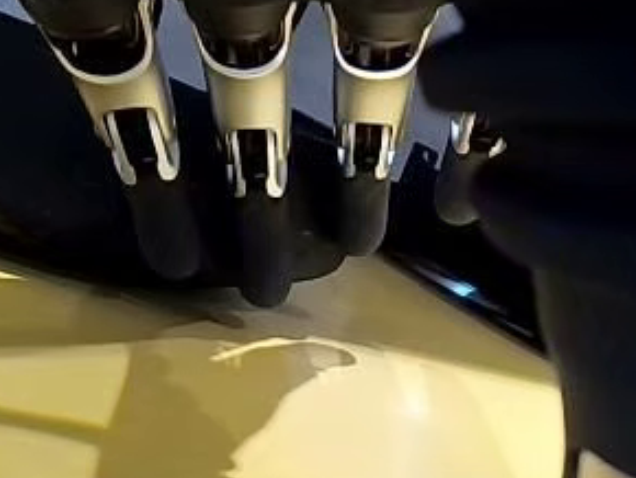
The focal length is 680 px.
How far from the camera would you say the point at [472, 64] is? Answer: 2.4 inches
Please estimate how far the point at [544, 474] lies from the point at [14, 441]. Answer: 4.6 inches
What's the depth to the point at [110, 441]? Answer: 4.3 inches
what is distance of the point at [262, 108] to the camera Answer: 5.8 inches
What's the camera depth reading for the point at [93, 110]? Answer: 5.3 inches
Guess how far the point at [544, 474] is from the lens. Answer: 6.2 inches
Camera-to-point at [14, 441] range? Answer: 4.0 inches
